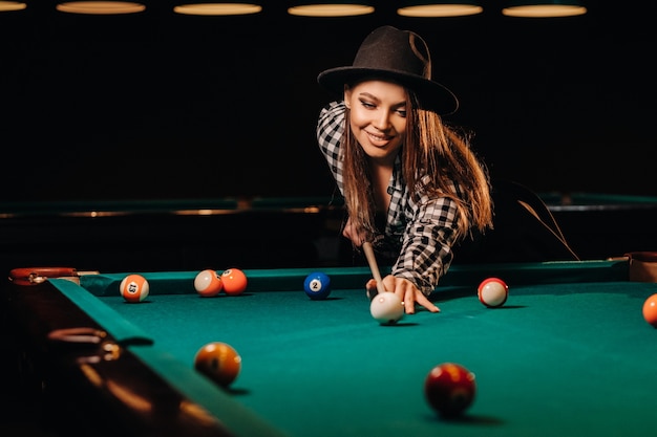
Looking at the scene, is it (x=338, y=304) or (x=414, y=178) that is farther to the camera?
(x=414, y=178)

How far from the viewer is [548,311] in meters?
2.71

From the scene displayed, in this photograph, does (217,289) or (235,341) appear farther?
(217,289)

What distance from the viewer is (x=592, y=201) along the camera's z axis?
6957 millimetres

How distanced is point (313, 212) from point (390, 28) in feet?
7.14

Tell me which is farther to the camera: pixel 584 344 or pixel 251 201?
pixel 251 201

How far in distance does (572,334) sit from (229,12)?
129 inches

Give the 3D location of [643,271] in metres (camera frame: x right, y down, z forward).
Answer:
(1.05, 0.18, 3.40)

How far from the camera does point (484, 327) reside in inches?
96.4

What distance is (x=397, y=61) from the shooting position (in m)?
3.27

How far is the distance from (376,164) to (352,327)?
4.08 ft

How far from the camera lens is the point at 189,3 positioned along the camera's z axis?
196 inches

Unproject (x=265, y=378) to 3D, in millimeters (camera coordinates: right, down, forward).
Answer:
(-112, 284, 1811)

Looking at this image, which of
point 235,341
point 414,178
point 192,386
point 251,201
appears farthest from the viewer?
point 251,201

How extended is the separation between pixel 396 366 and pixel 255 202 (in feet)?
15.3

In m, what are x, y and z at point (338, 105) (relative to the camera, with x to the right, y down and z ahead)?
(0.04, -0.45, 4.05)

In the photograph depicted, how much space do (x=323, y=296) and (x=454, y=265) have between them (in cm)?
64

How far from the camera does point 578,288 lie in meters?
3.22

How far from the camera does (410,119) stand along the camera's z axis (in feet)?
10.7

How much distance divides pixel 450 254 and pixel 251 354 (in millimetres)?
1282

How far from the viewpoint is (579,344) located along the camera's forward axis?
2.23m

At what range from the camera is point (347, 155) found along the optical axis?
11.6ft

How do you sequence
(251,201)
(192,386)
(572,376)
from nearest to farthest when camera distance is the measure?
(192,386) → (572,376) → (251,201)
